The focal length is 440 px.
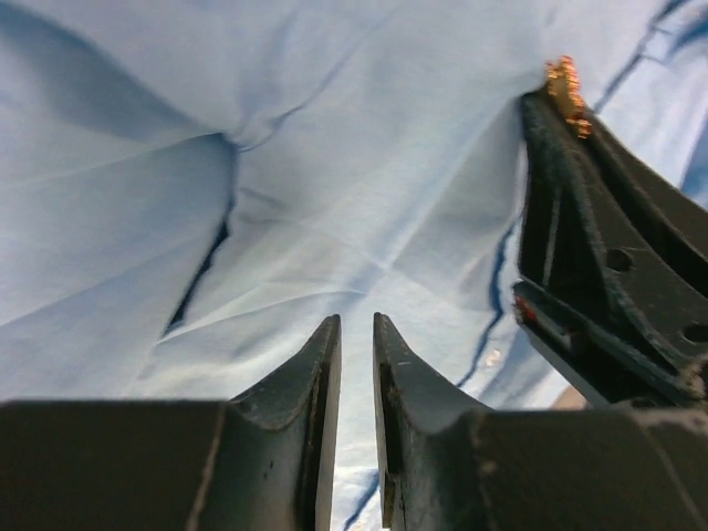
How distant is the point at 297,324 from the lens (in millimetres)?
183

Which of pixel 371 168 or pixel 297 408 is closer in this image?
pixel 297 408

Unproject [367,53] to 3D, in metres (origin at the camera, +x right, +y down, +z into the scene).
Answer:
(0.003, -0.073, 0.147)

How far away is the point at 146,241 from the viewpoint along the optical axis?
0.129 metres

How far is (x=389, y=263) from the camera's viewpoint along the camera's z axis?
20.5cm

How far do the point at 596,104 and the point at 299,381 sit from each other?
24.7 centimetres

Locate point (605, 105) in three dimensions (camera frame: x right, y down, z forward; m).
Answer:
(0.144, -0.095, 0.252)

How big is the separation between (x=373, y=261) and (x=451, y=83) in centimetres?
8.1

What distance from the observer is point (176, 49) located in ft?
0.354

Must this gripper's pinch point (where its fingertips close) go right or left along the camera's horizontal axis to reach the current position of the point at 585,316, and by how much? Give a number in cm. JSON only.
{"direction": "right", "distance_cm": 8.4}

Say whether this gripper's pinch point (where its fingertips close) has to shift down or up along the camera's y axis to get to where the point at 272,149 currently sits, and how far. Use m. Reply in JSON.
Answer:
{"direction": "up", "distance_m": 0.057}

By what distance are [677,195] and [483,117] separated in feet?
0.270

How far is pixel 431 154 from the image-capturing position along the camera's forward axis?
18.6 cm

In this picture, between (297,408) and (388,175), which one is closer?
(297,408)

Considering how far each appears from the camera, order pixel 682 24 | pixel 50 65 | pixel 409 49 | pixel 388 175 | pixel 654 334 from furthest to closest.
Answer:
pixel 682 24
pixel 388 175
pixel 409 49
pixel 654 334
pixel 50 65

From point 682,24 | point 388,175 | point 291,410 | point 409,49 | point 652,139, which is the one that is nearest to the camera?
point 291,410

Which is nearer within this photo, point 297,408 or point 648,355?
point 297,408

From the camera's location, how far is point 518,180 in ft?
0.759

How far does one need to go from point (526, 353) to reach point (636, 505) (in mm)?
332

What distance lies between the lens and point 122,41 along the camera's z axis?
0.100 meters

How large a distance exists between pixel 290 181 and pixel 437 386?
92mm

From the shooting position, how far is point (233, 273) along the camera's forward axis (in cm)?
15.6

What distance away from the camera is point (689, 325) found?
12.3 centimetres

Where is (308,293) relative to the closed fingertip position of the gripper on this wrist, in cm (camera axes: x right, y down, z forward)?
(-2.0, -0.8, 3.0)

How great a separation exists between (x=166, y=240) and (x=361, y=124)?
3.06 inches

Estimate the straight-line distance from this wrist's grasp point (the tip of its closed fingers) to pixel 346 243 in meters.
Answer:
0.042

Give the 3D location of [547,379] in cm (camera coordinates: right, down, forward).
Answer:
(16.5, 9.9, 38.0)
